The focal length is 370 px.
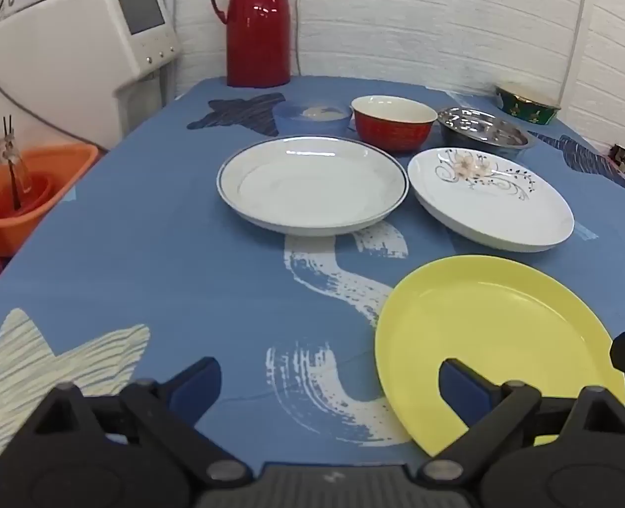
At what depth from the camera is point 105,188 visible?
0.38 m

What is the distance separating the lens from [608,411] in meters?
0.07

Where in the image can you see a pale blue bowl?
(312, 117)

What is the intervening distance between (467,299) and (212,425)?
19.6 cm

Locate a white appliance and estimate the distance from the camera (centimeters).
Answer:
(77, 57), 53.2 centimeters

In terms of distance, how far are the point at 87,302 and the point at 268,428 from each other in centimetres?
17.4

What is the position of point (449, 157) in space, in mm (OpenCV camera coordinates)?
(156, -113, 396)

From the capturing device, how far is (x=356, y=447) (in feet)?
0.58

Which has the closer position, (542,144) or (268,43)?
(542,144)

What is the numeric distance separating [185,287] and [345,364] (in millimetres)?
131

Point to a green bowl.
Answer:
(526, 104)

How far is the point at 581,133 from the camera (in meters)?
0.78

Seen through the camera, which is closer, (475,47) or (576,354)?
(576,354)

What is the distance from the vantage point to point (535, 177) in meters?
0.36

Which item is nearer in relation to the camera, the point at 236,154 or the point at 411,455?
the point at 411,455

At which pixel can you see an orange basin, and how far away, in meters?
[28,191], 0.561 meters

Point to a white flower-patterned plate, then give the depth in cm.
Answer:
(492, 196), 37.1 cm

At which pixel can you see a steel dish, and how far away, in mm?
(483, 127), 474 mm

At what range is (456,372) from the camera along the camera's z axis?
0.12m

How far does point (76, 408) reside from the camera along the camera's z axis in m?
0.07

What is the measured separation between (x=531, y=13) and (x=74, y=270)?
98.2 cm

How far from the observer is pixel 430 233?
0.32 metres

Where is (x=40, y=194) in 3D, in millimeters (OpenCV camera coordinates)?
(-585, -133, 627)
